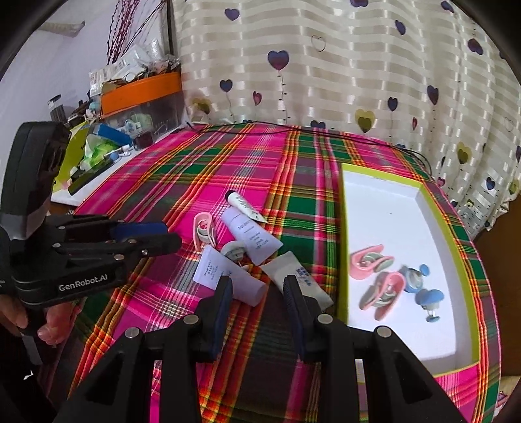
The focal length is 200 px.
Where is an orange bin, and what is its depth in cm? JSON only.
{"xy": [140, 90], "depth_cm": 40.1}
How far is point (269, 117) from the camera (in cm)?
55.9
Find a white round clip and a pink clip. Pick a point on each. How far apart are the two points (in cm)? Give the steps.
White round clip: pixel (233, 250), depth: about 18.1 cm
Pink clip: pixel (204, 229), depth: about 21.6 cm
Offset in the image plane: about 4.2 cm
Depth offset = 21.6 - 18.1 = 3.5 cm
Total distance = sqrt(offset in the image plane^2 + depth offset^2) = sqrt(4.2^2 + 3.5^2) = 5.5 cm
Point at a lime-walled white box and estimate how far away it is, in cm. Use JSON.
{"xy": [384, 208], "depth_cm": 24.4}
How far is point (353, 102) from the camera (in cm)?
44.2
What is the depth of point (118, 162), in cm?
44.6
